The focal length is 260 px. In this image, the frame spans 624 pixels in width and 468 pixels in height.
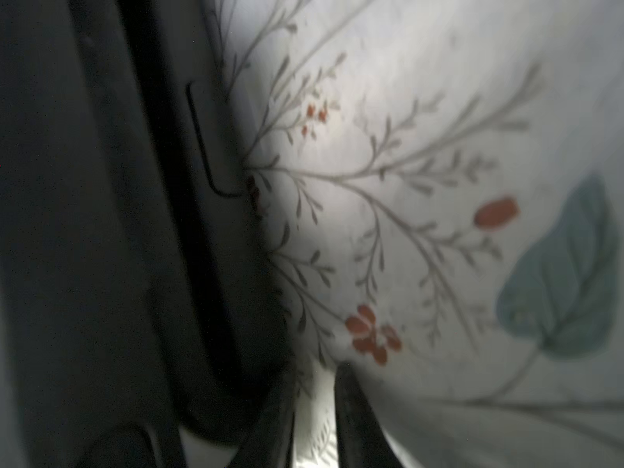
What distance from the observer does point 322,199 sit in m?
0.09

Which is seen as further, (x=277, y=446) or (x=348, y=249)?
(x=348, y=249)

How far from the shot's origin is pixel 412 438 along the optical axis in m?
0.08

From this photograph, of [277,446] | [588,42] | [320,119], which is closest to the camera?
[588,42]

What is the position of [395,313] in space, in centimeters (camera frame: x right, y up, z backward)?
(2.4, -2.2, -7.7)

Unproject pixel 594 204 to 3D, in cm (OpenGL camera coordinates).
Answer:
(4.9, 0.5, -4.4)

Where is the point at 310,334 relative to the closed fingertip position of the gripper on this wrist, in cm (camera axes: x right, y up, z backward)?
(-0.1, 1.1, -1.2)

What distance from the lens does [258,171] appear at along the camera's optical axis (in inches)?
4.44

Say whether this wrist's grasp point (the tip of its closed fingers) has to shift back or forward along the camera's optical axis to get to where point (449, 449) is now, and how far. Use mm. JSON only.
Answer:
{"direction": "back", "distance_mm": 23}

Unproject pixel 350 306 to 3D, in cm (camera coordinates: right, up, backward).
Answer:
(1.3, -2.3, -8.9)

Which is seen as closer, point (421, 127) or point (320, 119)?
point (421, 127)

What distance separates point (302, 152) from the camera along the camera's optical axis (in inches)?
3.64

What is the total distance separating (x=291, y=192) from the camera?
100mm

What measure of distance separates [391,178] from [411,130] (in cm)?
1.2

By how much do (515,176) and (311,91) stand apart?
62 mm

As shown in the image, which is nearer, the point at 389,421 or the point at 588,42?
the point at 588,42

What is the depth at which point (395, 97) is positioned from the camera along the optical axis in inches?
2.59

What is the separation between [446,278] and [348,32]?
0.07 meters

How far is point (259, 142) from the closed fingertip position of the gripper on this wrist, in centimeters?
8.8

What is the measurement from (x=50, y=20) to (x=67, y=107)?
0.02 metres

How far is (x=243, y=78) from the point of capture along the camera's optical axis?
109 mm

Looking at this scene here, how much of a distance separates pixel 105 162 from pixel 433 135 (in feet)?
0.26

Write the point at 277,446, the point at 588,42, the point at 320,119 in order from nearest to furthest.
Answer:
the point at 588,42 → the point at 277,446 → the point at 320,119

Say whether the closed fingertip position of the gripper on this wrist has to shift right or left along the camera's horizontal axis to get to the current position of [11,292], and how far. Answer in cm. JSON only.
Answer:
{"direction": "left", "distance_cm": 5.5}

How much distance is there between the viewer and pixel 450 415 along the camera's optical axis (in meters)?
0.07

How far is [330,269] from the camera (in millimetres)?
93

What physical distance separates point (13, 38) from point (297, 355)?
0.395 feet
